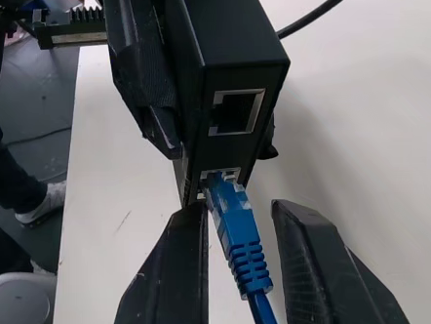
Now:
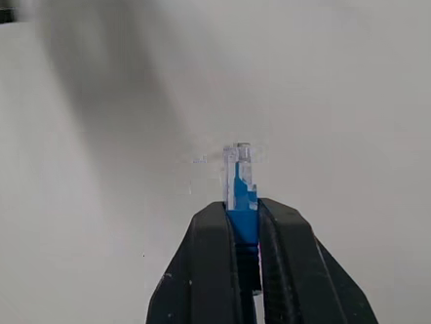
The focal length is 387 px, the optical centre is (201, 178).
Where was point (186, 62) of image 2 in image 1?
[357, 195]
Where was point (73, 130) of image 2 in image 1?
hidden
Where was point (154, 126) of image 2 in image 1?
hidden
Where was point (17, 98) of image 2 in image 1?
hidden
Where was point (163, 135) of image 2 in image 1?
hidden
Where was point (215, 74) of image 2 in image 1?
[388, 211]
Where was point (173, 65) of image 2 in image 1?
[343, 196]
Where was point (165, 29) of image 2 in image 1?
[332, 158]
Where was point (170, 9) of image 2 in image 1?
[336, 137]
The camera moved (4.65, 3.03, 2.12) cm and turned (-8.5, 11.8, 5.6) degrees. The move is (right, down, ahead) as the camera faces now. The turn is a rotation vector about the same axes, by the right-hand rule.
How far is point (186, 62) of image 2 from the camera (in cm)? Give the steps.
Same point in image 1: (357, 195)
Lens distortion: small
Without the rotation = (357, 195) rotated by (8.5, -11.8, -5.6) degrees = (269, 127)
Shift in x = 269 - 186 = 83 px
Pixels from centre = 269 - 201 = 68 px
Depth = (focal length * move right - pixels from centre * move ahead) / shift = (387 * 4.65 - 68 * 2.12) / 83 = (1799.55 - 144.16) / 83 = 1655.39 / 83 = 19.9 cm
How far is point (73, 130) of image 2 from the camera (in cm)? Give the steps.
Same point in image 1: hidden, so can't triangulate
Estimated depth ~ 18.5 cm
